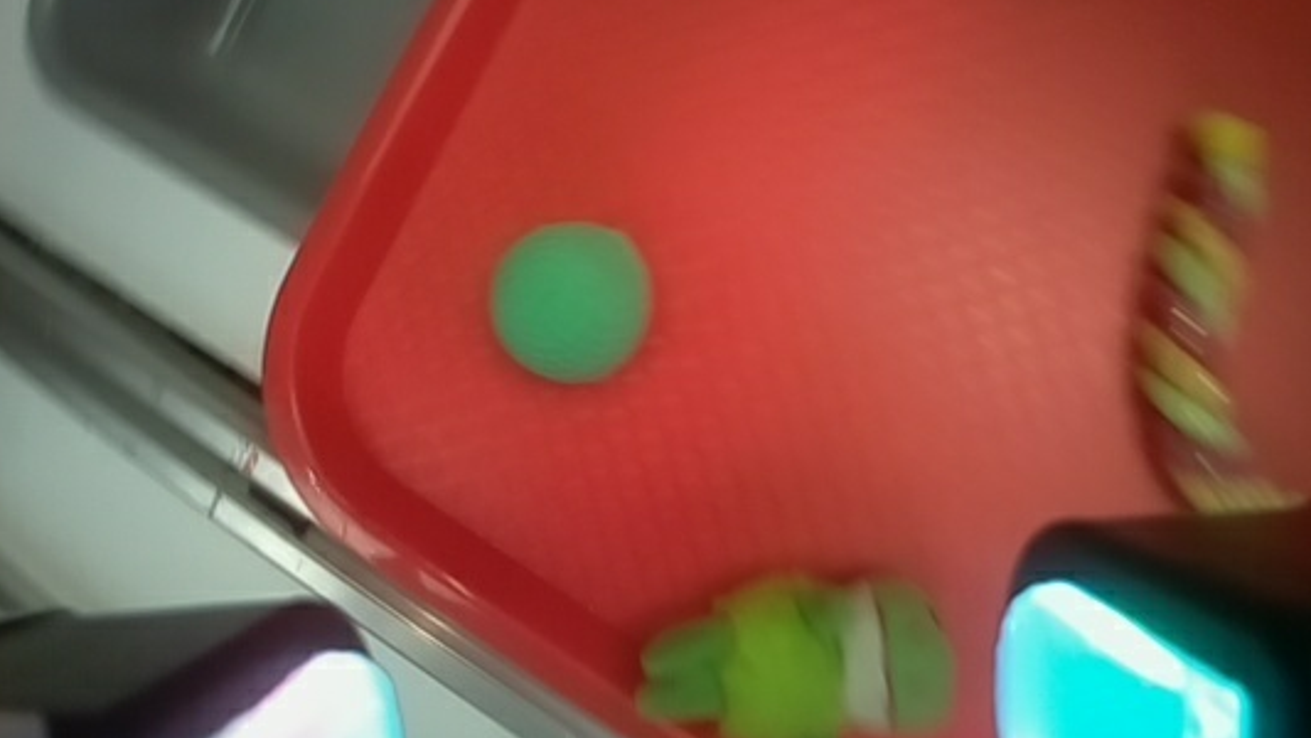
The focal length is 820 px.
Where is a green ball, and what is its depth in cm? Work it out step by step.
Location: (574, 291)
Opposite edges: (493, 303), (650, 303)
Size in pixels = 650 - 493 = 157 px
Physical size ~ 3.9 cm
Depth = focal length * physical size / size in pixels = 820 * 3.9 / 157 = 20.4 cm
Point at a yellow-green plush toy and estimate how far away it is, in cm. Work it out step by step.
Location: (803, 660)
Opposite edges: (648, 675), (953, 683)
Size in pixels = sqrt((953 - 648)**2 + (683 - 675)**2) = 305 px
Physical size ~ 7.2 cm
Depth = focal length * physical size / size in pixels = 820 * 7.2 / 305 = 19.4 cm
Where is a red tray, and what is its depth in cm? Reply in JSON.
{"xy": [852, 13], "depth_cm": 22.1}
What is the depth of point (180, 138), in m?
0.260
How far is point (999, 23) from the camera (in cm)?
21.5
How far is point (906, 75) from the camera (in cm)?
21.8
